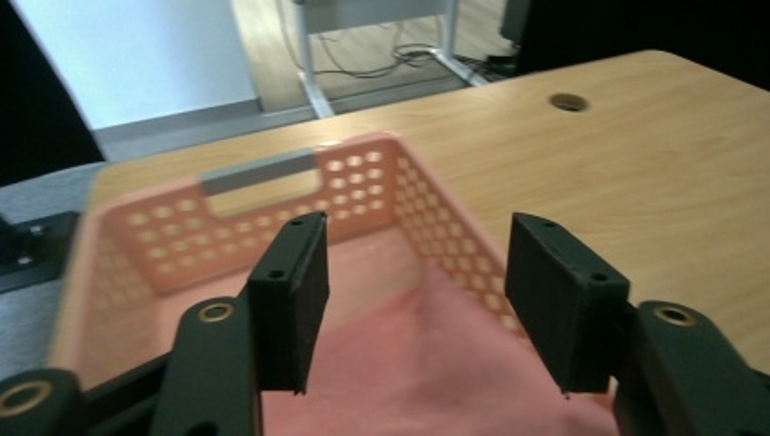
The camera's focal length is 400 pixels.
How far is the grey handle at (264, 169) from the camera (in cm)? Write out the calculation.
Actual size ~ 7.7 cm
Edges: (202, 186), (315, 157)
Size in the image = sqrt((315 - 202)**2 + (186 - 157)**2) = 117 px
Distance = focal length * actual size / size in the image = 400 * 7.7 / 117 = 26.3 cm
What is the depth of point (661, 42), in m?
1.242
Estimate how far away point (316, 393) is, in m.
0.225
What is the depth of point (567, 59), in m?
1.583
